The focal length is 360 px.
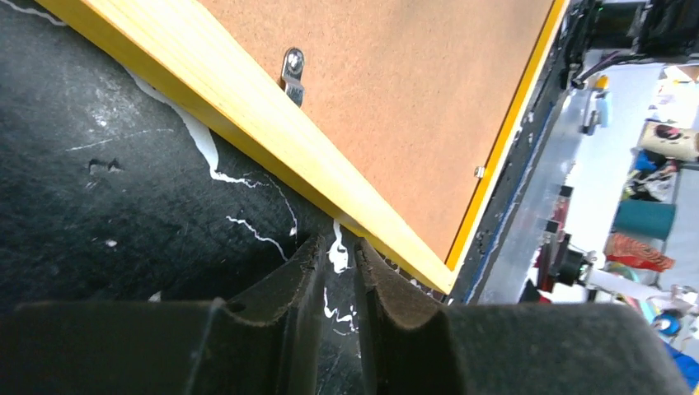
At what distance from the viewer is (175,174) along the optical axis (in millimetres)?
94

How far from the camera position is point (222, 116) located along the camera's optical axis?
8.2 centimetres

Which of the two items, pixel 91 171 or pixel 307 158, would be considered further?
pixel 307 158

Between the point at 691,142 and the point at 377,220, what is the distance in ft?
10.004

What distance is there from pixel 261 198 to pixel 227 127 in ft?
0.119

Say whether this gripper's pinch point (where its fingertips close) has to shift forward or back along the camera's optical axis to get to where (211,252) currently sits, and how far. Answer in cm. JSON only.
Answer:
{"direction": "back", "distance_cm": 3.9}

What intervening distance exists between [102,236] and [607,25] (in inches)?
25.51

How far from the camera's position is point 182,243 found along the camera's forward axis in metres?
0.101

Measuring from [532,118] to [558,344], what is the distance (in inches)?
17.88

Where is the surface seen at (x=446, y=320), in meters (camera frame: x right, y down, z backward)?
(0.011, 0.013, -0.038)

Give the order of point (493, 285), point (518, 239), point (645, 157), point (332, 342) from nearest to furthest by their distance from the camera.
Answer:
point (332, 342)
point (493, 285)
point (518, 239)
point (645, 157)

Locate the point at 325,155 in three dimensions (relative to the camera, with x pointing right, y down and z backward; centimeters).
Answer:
(-0.6, -1.4, -11.3)

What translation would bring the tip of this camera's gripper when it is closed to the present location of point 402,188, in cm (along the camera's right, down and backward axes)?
(3.3, -2.4, -3.5)

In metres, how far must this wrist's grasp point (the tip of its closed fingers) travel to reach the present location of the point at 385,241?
0.024

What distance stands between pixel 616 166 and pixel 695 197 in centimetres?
54.6

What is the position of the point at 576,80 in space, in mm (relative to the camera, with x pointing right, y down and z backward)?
(337, -174, -508)

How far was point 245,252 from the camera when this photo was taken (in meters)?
0.121

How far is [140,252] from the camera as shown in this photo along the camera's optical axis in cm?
9.2

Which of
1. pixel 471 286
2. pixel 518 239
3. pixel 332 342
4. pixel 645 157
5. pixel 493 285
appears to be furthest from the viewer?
pixel 645 157

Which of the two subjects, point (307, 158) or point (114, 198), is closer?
point (114, 198)

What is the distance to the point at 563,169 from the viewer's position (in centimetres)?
78.7

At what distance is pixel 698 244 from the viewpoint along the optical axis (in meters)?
2.092

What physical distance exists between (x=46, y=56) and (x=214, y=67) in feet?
0.100

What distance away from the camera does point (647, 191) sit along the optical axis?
2325 mm

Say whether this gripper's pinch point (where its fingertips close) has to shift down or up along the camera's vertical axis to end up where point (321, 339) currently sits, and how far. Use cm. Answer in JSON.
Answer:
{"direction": "down", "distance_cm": 5.0}

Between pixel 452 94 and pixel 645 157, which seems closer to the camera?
pixel 452 94

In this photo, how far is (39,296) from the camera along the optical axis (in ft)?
0.254
